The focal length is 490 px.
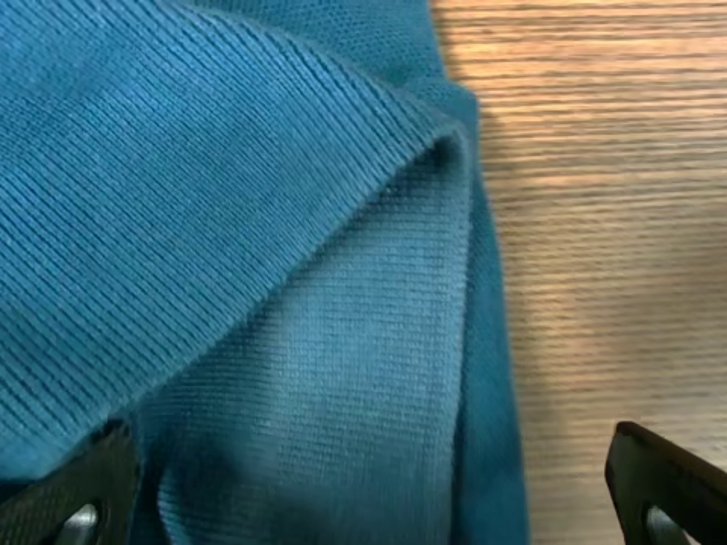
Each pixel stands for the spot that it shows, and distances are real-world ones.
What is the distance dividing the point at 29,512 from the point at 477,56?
11.7cm

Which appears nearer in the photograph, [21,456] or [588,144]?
[21,456]

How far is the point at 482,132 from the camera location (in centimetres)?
11.2

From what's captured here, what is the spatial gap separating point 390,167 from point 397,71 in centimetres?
3.0

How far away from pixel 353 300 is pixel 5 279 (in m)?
0.066

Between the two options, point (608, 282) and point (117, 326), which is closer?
point (117, 326)

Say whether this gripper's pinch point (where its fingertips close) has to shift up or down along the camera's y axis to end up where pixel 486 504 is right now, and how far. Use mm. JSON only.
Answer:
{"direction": "down", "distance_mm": 19}

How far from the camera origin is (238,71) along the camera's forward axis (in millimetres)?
95

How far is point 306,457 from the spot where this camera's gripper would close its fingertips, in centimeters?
1.9

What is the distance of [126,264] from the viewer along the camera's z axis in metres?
0.096

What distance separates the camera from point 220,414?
0.356 feet

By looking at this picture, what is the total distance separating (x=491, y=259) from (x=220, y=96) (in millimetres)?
66

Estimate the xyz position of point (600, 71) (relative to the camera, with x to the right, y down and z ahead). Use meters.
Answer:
(0.054, -0.046, 0.111)

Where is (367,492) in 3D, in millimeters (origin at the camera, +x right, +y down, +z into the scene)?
(1, 48, 106)

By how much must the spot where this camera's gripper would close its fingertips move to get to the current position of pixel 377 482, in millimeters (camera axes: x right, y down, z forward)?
(2, 11, 11)

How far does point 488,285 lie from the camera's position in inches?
4.29

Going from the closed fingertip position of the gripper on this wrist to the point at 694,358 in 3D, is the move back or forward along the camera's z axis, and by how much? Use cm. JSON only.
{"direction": "forward", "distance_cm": 2.2}

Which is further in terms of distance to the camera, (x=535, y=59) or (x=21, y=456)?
(x=535, y=59)

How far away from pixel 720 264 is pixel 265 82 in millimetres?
112

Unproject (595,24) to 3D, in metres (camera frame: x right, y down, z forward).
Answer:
(0.053, -0.056, 0.110)

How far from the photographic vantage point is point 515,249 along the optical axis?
0.114 m

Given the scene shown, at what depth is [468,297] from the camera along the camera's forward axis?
0.107 meters

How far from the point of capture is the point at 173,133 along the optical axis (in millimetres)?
99

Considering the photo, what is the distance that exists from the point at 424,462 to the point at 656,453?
0.045 meters

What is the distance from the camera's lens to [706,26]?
0.363 ft
